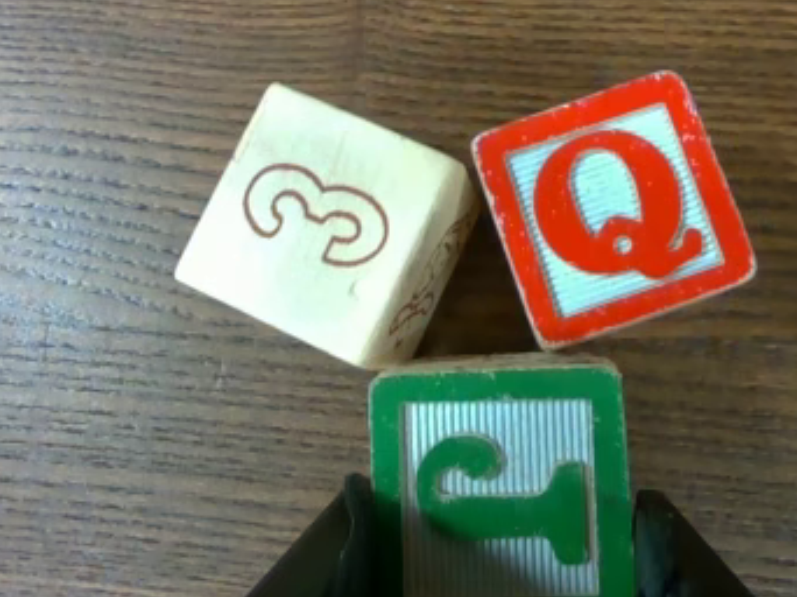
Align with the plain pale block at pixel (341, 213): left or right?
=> left
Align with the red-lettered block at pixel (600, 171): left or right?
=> right
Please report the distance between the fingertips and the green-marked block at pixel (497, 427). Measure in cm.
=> about 1.5 centimeters
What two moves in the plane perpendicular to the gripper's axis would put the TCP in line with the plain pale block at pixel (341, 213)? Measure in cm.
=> left: 2.2 centimeters / up: 3.4 centimeters
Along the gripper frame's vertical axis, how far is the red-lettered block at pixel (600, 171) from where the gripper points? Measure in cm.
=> up: 4.0 centimeters
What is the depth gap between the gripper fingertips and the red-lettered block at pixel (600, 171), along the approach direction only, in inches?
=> about 0.9 inches
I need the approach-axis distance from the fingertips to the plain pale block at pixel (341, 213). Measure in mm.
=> about 21 millimeters
